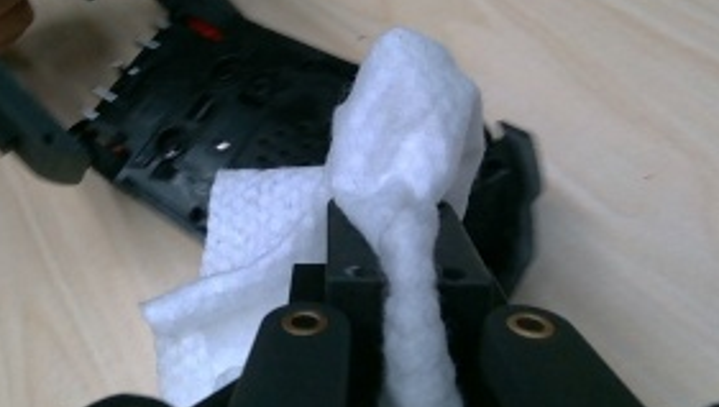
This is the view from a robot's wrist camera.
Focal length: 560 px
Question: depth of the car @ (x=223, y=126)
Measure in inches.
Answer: 6.4 in

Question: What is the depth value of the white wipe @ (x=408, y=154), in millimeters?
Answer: 88 mm

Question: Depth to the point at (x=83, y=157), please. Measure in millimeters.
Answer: 155 mm

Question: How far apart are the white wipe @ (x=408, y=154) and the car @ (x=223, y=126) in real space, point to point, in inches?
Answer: 3.5 in

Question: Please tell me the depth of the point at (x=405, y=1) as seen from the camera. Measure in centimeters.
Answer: 21.7 cm

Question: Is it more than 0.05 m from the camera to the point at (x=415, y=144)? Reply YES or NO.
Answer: YES

